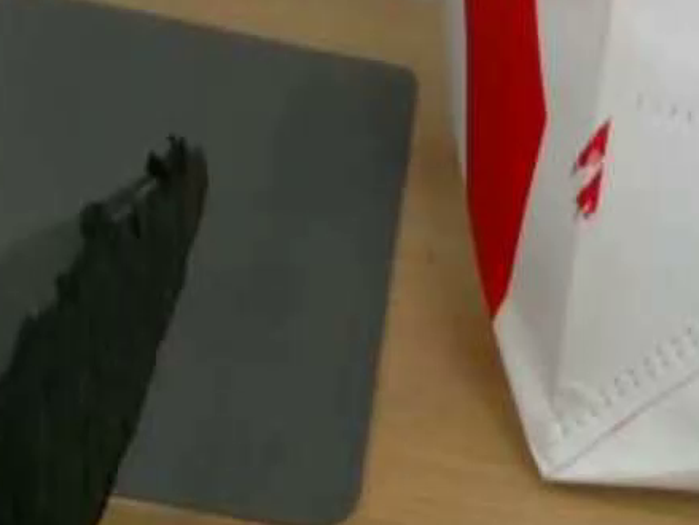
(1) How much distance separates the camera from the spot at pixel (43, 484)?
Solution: 88 millimeters from the camera.
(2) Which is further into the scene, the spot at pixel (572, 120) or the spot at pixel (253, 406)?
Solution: My answer is the spot at pixel (253, 406).
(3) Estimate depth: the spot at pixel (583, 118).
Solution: 217 millimeters from the camera.
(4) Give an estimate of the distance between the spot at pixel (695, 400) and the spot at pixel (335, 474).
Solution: About 112 millimeters.
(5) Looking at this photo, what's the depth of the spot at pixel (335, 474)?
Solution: 246 millimeters.
